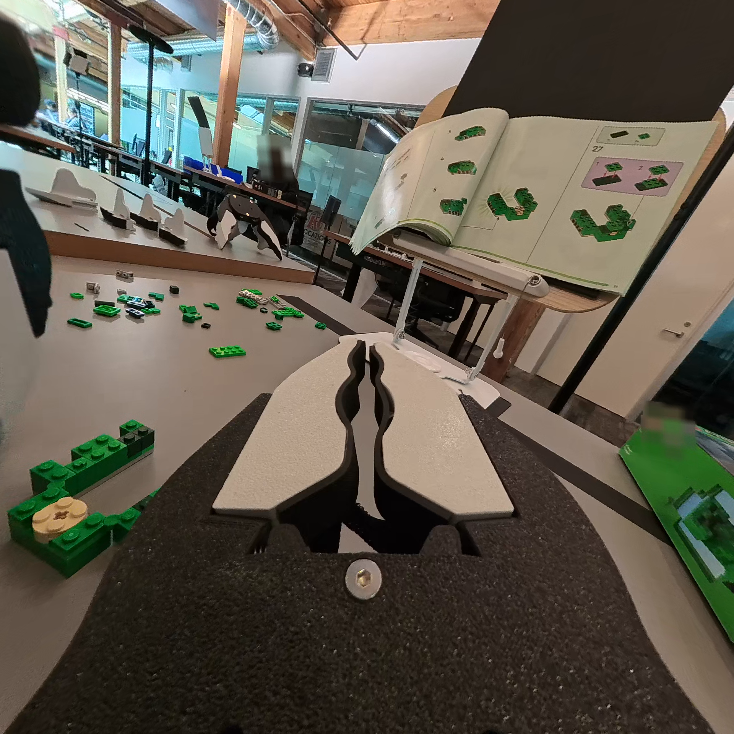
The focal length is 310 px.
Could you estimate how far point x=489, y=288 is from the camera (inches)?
78.9 in, roughly.
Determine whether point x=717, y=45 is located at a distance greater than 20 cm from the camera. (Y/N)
Y
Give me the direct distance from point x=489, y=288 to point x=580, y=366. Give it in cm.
Looks like 89.0 cm.
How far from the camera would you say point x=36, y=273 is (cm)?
14.5 cm.
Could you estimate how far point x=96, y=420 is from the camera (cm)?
Close to 19.4 cm.
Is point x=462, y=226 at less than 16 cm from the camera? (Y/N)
N
